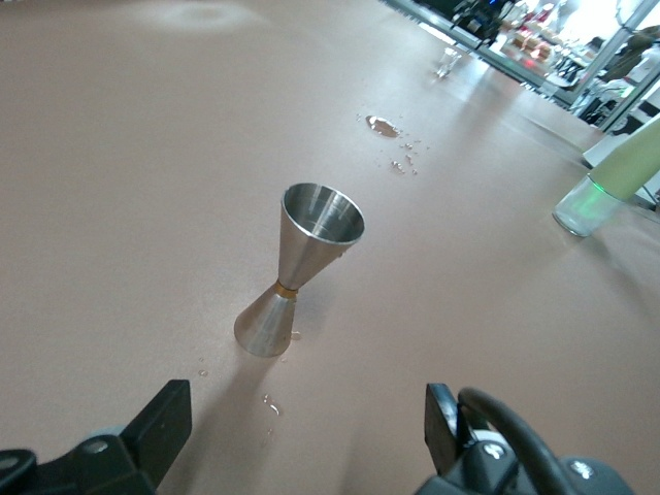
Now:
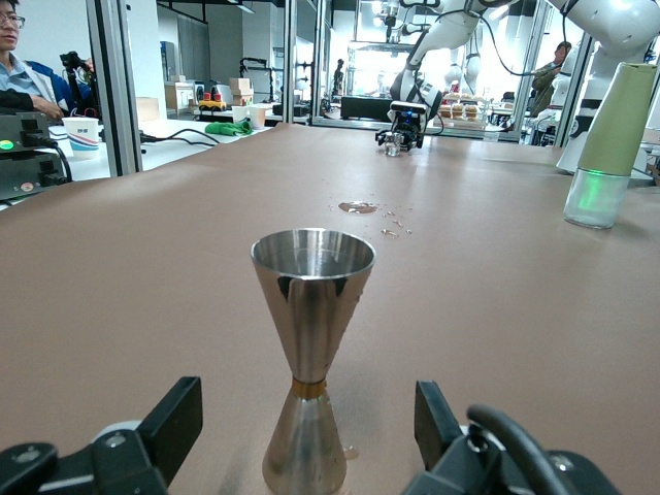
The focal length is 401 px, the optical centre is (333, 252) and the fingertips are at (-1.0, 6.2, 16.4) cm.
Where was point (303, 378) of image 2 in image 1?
[284, 283]
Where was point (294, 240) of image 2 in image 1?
[315, 191]
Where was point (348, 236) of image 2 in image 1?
[354, 207]
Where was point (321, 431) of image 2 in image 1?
[282, 319]
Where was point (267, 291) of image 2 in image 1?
[283, 225]
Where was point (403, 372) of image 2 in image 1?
[354, 295]
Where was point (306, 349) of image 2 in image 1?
[294, 269]
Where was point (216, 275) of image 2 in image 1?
[238, 153]
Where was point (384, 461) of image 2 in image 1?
[315, 349]
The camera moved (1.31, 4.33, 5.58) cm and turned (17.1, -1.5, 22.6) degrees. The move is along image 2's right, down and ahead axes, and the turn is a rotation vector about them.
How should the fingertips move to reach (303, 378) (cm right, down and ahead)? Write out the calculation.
Match in image 1: (284, 283)
Lens distortion: small
Without the rotation = (284, 283) rotated by (-17.1, 1.5, -22.6) degrees = (333, 423)
Parallax in y = 423 - 378 = 45 px
Pixels from centre = 423 - 252 = 171 px
Depth = (focal length * move down - pixels from centre * move ahead) / parallax = (401 * 4.33 - 171 * 5.58) / 45 = (1736.33 - 954.18) / 45 = 782.15 / 45 = 17.4 cm
Right of the camera = (x - centre x) * depth / focal length = (303 - 333) * 17.4 / 401 = -1.3 cm
Down from the camera = (y - centre y) * depth / focal length = (378 - 252) * 17.4 / 401 = 5.5 cm
Offset = (right, down, depth) - fingertips = (-1.3, 5.5, 17.4) - (-1.0, 6.2, 16.4) = (-0.3, -0.7, 1.0) cm
Between the fingers? maybe
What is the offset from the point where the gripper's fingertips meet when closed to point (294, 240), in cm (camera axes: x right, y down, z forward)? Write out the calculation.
Match in image 1: (315, 191)
Lens distortion: small
Without the rotation = (315, 191) rotated by (-17.1, 1.5, -22.6) degrees = (327, 318)
Parallax in y = 318 - 240 = 78 px
Pixels from centre = 318 - 252 = 66 px
Depth = (focal length * move down - pixels from centre * move ahead) / parallax = (401 * 4.33 - 66 * 5.58) / 78 = (1736.33 - 368.28) / 78 = 1368.05 / 78 = 17.5 cm
Right of the camera = (x - centre x) * depth / focal length = (294 - 333) * 17.5 / 401 = -1.7 cm
Down from the camera = (y - centre y) * depth / focal length = (240 - 252) * 17.5 / 401 = -0.5 cm
Offset = (right, down, depth) - fingertips = (-1.7, -0.5, 17.5) - (-1.0, 6.2, 16.4) = (-0.7, -6.7, 1.1) cm
Between the fingers? no
